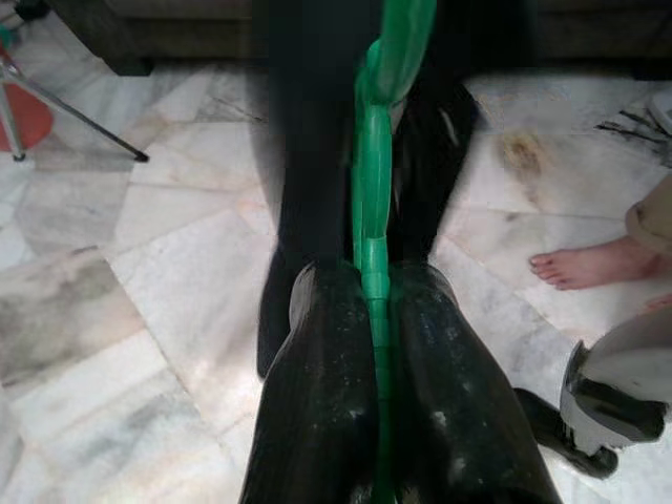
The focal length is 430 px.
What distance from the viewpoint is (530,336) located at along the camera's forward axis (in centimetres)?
86.1

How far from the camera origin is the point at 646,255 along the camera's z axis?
0.855m

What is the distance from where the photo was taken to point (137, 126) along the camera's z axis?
126.5 cm

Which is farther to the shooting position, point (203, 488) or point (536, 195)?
point (536, 195)

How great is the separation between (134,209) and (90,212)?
0.125m

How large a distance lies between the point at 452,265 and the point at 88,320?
83.0 centimetres

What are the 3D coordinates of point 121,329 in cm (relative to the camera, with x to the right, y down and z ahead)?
(-48.9, 17.2, 94.0)

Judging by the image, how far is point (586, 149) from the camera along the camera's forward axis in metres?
1.094

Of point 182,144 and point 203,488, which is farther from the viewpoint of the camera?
point 182,144

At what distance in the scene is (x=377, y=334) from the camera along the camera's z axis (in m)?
0.075

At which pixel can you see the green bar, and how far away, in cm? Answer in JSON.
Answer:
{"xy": [373, 210], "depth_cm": 9.0}

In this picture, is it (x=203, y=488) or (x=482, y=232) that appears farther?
(x=482, y=232)

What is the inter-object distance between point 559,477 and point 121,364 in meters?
0.870

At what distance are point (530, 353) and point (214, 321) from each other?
657mm

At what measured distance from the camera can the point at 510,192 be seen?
1.045 m

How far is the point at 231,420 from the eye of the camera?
823 millimetres

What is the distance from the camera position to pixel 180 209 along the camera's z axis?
1.088 m

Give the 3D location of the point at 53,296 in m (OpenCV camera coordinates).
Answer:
(-0.684, 0.106, 1.002)
